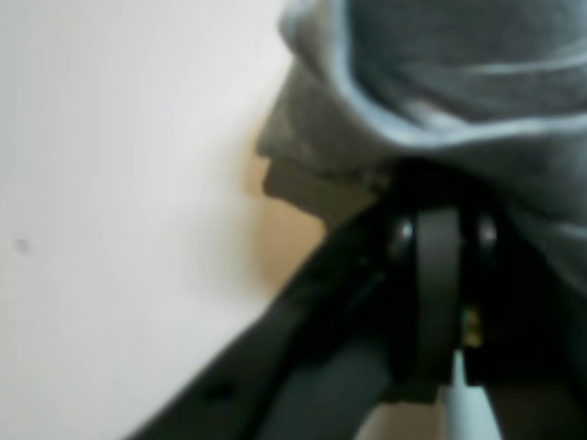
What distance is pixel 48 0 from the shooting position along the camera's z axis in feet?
0.403

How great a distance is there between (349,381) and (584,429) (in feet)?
0.130

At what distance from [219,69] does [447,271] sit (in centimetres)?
6.6

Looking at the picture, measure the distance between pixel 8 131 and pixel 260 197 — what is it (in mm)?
49

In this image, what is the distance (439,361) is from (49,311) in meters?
0.075

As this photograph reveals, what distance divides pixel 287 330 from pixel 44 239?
6.3 cm

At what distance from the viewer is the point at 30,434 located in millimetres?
113

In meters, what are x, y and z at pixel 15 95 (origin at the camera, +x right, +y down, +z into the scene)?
(-0.053, -0.025, 0.121)

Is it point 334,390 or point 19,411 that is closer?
point 334,390

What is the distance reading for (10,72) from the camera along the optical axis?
0.399ft

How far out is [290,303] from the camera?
0.082m

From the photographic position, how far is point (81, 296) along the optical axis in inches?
4.54

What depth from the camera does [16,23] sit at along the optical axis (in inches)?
4.83

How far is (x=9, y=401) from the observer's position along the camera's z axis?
4.50 inches

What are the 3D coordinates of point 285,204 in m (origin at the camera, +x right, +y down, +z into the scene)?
(-0.001, -0.003, 0.116)

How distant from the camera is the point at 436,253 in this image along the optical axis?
0.091m

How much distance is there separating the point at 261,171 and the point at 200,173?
1.2 cm

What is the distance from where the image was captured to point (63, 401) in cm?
11.3

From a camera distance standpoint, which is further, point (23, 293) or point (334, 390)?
point (23, 293)

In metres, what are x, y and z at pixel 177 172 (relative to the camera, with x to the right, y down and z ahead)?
(-0.022, -0.010, 0.118)
